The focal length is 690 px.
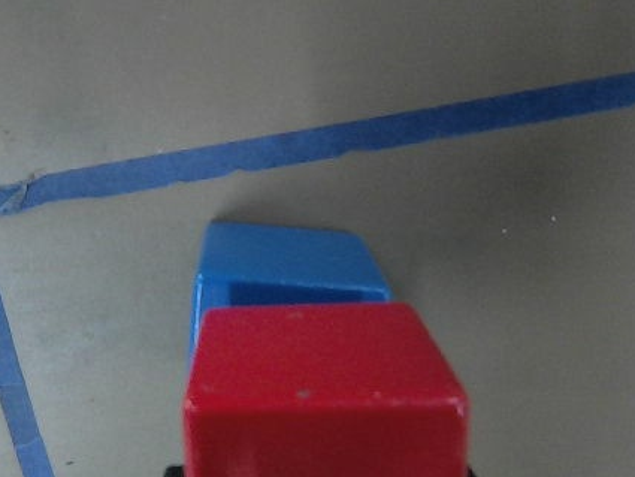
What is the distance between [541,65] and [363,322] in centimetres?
10.5

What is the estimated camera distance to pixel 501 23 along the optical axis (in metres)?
0.20

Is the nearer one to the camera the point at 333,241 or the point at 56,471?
the point at 333,241

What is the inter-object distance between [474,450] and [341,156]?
0.12 m

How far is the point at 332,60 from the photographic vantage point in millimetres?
204

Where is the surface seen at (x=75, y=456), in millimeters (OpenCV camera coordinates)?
(-83, 75, 233)

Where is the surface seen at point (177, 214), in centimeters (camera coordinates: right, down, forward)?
(-4.3, -0.7, 21.2)

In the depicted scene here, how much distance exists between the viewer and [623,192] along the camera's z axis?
0.22 m

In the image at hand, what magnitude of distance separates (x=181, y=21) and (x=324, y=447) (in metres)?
0.13

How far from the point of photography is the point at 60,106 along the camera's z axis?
200 millimetres

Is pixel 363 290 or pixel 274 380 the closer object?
pixel 274 380

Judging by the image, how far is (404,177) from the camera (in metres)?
0.21

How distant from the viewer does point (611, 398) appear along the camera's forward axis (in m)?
0.24

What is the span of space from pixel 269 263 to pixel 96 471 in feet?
0.37

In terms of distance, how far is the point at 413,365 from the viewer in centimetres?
13.4

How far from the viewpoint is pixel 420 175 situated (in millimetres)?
216

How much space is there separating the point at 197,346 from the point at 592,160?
5.56 inches

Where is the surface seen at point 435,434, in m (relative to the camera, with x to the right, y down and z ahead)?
(0.021, 0.035, 0.124)

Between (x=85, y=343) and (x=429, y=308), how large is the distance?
0.11m

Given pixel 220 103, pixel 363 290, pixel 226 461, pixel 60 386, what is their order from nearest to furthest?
pixel 226 461, pixel 363 290, pixel 220 103, pixel 60 386

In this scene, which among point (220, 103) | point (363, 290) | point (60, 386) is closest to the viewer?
point (363, 290)

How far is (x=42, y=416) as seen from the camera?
22.8 cm
